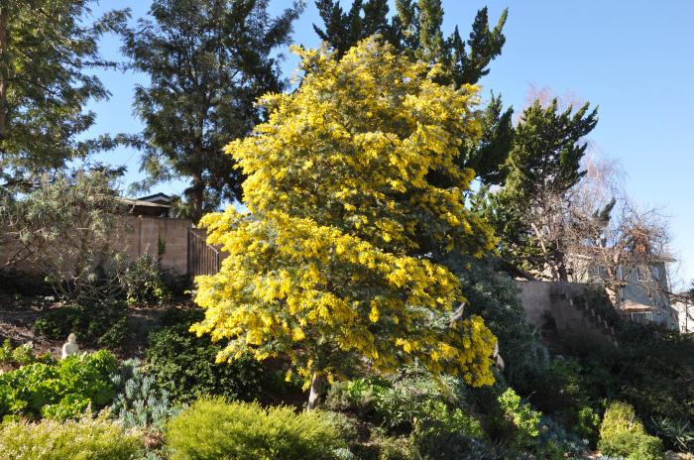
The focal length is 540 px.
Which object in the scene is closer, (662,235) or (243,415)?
(243,415)

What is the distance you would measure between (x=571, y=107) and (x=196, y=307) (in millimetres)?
17975

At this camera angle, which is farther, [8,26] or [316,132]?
[8,26]

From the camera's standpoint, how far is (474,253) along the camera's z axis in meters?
8.02

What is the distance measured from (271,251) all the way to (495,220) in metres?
16.1

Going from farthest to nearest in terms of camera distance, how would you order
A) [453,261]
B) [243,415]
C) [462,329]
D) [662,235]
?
[662,235], [453,261], [462,329], [243,415]

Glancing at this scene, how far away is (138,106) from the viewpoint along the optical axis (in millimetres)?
16125

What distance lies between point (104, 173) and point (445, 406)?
8.98 meters

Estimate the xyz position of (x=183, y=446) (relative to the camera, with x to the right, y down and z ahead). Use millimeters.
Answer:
(-1822, 2420, 5984)

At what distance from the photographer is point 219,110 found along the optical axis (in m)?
15.7

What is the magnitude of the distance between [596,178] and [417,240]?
20.7 metres

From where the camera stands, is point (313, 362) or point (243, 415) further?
point (313, 362)

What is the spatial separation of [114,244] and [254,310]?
669 cm

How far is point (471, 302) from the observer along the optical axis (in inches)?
483

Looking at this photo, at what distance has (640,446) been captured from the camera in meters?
10.6

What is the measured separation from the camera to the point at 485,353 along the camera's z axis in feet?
23.6

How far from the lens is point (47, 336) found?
33.3 feet

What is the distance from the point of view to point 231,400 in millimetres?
8258

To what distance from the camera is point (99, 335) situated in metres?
10.4

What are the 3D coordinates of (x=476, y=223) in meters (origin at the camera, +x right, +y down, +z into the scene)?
(1.92, -0.10, 7.97)

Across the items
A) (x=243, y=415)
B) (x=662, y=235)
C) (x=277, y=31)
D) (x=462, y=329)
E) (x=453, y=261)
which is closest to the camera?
(x=243, y=415)

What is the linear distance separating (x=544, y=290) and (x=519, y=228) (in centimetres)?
479

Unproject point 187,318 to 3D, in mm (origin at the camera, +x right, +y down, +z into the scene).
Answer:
(-3230, 1801, 10875)
